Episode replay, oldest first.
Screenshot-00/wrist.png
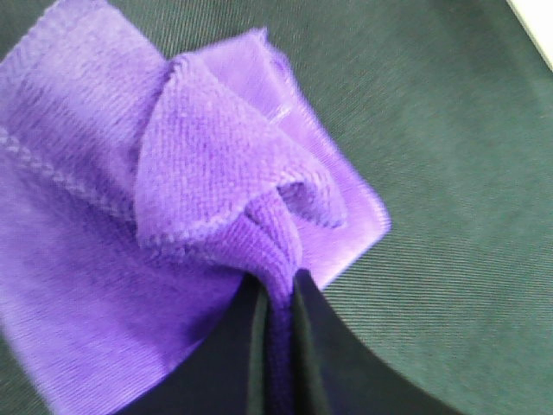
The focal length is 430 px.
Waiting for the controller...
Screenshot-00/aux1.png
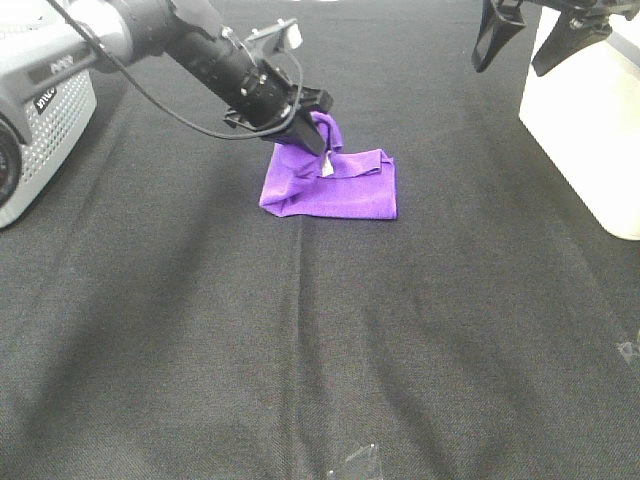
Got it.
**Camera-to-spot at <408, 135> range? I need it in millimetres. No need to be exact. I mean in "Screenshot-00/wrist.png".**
274 millimetres

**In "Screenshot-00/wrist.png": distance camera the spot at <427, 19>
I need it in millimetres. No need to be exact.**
302 millimetres

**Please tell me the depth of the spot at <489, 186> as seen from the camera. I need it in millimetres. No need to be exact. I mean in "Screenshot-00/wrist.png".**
300 millimetres

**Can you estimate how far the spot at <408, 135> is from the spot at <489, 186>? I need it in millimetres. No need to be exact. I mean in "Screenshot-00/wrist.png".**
77 millimetres

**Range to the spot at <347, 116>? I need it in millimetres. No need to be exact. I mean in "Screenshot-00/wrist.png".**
257 millimetres

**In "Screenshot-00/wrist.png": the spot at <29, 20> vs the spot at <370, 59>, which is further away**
The spot at <370, 59>

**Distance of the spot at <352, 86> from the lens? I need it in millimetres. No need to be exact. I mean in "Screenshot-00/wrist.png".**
262 millimetres

